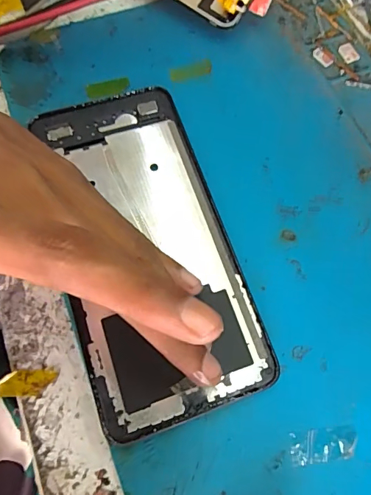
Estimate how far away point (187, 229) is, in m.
0.192
